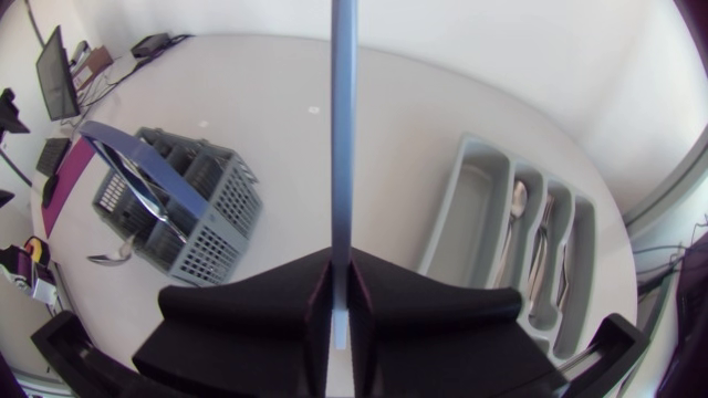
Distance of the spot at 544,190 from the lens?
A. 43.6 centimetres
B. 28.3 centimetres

B.

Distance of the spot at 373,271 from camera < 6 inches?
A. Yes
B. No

A.

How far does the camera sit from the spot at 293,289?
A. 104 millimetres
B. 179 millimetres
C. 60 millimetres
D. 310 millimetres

C.

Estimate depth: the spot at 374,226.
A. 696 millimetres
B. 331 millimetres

B.

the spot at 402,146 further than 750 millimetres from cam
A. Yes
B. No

B.

